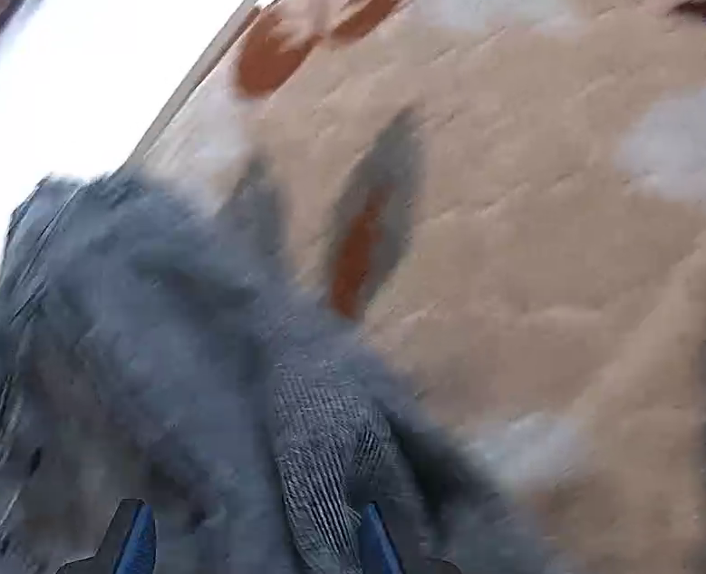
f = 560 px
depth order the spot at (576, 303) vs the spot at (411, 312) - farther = the spot at (411, 312)
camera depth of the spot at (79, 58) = 1518 millimeters
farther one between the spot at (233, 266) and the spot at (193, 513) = the spot at (233, 266)
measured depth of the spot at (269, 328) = 139 millimeters
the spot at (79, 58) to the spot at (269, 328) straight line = 1773 millimeters
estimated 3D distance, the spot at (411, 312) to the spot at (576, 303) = 45 millimeters
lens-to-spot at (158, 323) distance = 140 millimeters
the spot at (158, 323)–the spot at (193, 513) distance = 52 millimeters
